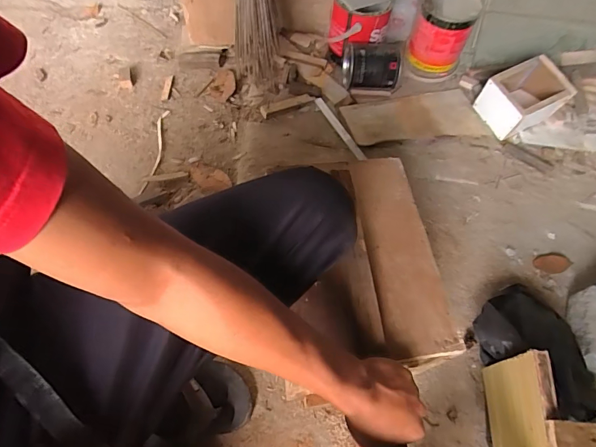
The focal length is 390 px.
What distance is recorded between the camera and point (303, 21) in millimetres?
1140

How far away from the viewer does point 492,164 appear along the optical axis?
3.140ft

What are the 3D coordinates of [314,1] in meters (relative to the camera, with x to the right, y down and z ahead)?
(0.045, -0.606, 1.092)

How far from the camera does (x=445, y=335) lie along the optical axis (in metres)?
0.497

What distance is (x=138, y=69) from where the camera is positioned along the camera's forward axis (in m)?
1.123

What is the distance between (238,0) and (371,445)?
1002 mm

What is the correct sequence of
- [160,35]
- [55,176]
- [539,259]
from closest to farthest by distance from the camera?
[55,176] < [539,259] < [160,35]

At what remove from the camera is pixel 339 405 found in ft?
1.286

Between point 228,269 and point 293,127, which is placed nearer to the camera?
point 228,269

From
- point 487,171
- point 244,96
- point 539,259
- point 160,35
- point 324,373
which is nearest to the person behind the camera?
point 324,373

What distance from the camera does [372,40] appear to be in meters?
1.028

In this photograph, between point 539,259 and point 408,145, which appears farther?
point 408,145

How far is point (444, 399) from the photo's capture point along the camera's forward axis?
0.665m

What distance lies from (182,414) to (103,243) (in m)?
0.455

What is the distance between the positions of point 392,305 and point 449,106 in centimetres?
71.2

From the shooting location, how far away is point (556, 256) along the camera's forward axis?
0.828 metres

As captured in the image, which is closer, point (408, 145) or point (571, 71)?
point (408, 145)

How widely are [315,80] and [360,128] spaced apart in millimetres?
209

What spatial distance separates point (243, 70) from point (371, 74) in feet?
1.190

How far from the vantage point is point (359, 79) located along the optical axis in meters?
1.000

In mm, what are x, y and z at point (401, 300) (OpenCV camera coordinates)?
(139, 104, 525)

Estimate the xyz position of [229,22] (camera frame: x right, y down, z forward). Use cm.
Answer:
(-18.2, -53.1, 106.0)

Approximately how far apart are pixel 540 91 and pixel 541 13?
0.269m
